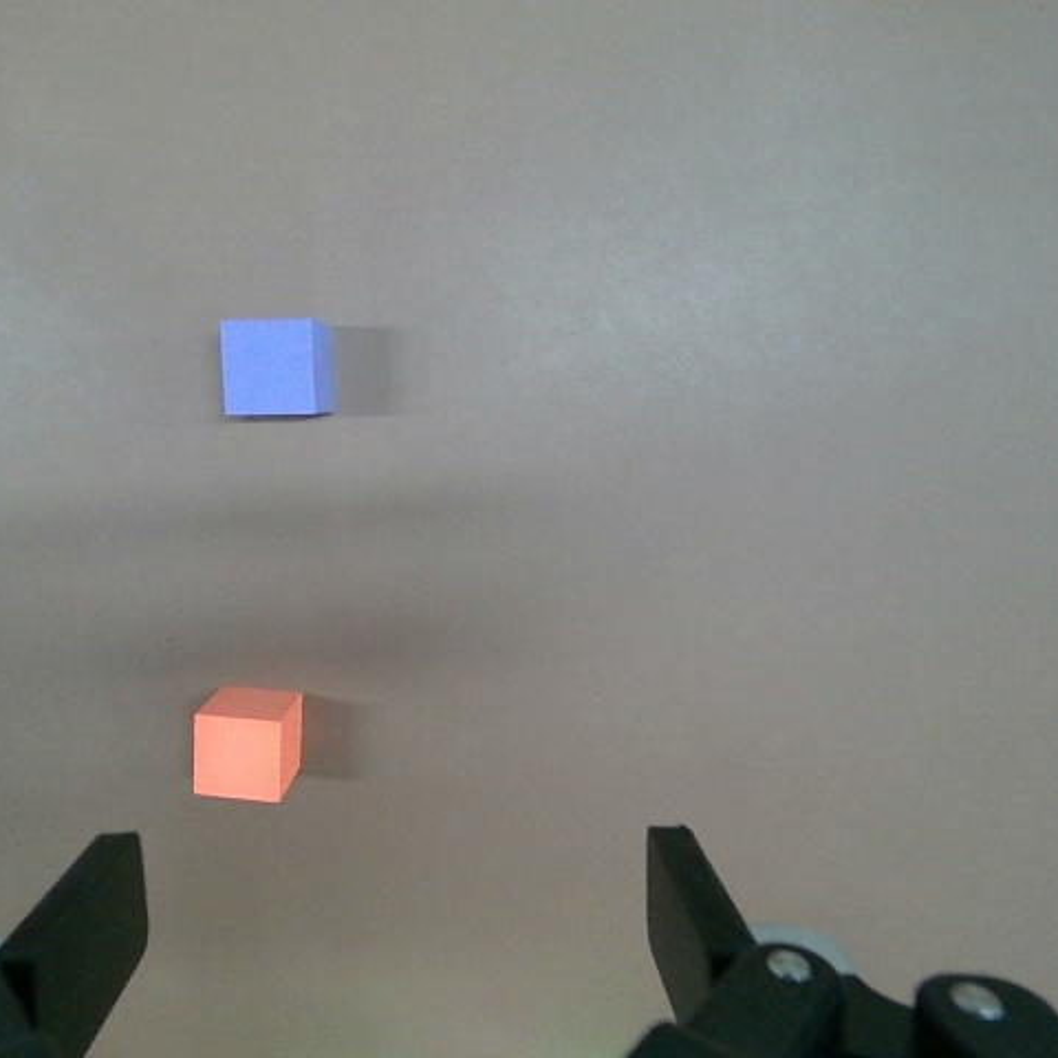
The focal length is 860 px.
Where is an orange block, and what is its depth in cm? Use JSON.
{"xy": [243, 728], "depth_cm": 58.7}
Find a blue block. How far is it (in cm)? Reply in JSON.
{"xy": [278, 362], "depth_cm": 53.8}
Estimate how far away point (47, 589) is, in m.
0.644
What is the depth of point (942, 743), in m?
0.611
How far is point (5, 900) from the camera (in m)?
0.696
